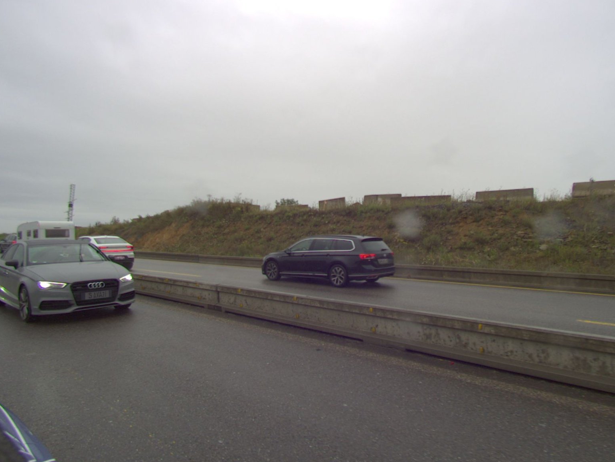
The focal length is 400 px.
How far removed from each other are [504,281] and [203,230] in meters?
27.0

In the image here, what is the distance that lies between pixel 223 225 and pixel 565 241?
24163mm

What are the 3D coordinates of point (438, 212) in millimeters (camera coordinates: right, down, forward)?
(7148, -964, 21303)

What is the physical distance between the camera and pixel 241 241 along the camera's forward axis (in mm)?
29272

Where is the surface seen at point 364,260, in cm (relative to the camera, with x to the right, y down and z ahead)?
(151, 76, 1050)

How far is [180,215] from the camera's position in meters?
38.8

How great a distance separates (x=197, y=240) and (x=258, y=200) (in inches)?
324

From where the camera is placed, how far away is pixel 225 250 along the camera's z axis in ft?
88.2

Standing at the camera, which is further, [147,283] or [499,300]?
[147,283]

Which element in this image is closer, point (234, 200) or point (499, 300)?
point (499, 300)

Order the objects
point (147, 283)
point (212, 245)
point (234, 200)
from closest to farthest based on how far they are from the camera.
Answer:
point (147, 283) → point (212, 245) → point (234, 200)

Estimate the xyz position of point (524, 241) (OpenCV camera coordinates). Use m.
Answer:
(9.80, 0.49, 17.45)

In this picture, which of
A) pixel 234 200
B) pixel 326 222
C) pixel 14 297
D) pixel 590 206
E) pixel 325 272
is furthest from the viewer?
pixel 234 200

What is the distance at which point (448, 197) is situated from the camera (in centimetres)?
2264

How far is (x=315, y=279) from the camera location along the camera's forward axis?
11711 millimetres

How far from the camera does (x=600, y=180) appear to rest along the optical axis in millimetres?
19642

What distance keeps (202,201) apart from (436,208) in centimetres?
2401

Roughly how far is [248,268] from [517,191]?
16.2 metres

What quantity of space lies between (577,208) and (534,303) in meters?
14.1

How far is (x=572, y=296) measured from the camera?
8.99 m

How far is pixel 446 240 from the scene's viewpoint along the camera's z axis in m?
19.6

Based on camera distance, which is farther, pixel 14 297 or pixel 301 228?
pixel 301 228

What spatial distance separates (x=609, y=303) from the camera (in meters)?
7.94
